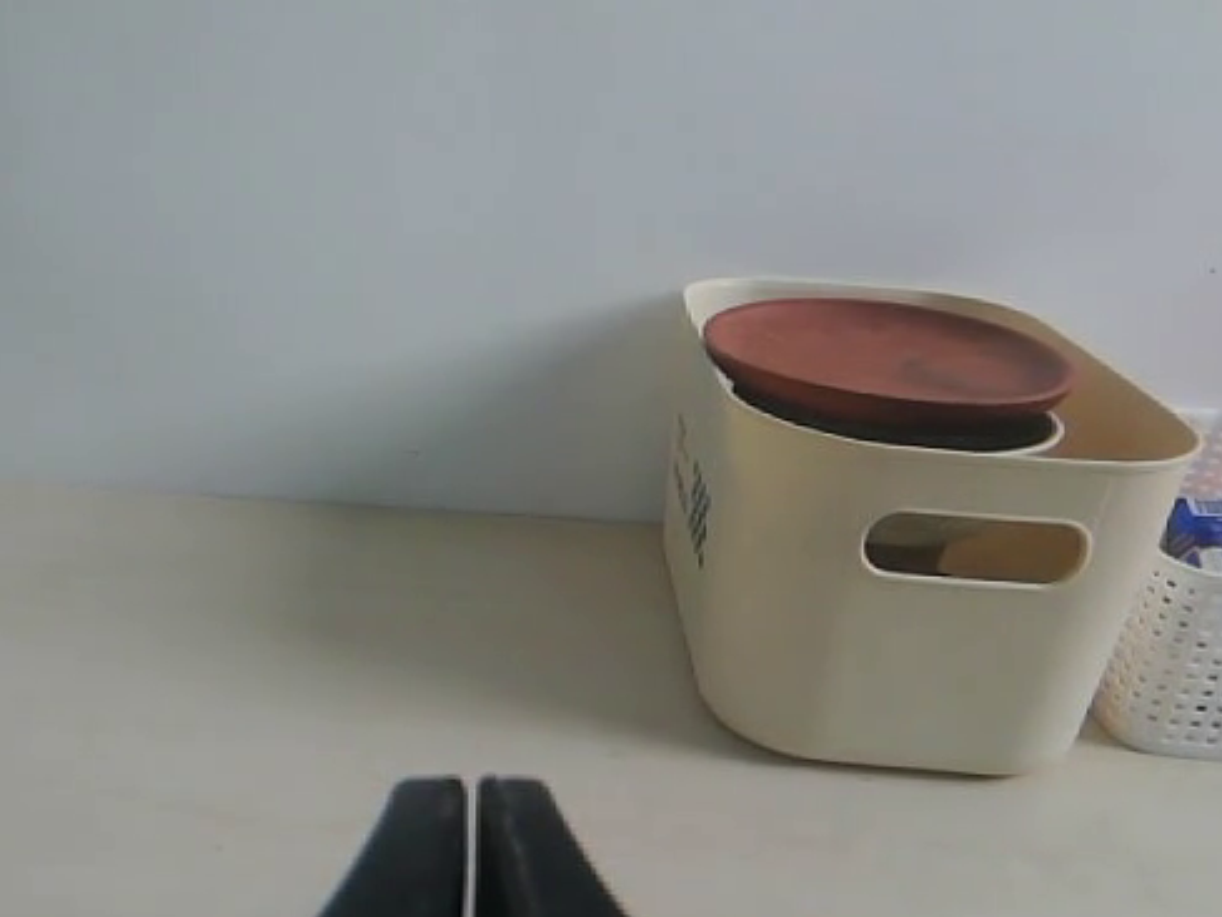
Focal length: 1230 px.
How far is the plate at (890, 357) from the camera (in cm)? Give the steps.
Actual size ≈ 14.3 cm
Edges: (711, 356), (1071, 370)
Size in the image = sqrt((1071 - 711)^2 + (370 - 356)^2) = 360 px
Distance = focal length * actual size / size in the image = 1230 * 14.3 / 360 = 48.9 cm
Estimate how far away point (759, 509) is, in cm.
45.7
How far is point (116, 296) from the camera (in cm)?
60.2
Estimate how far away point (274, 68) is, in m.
0.55
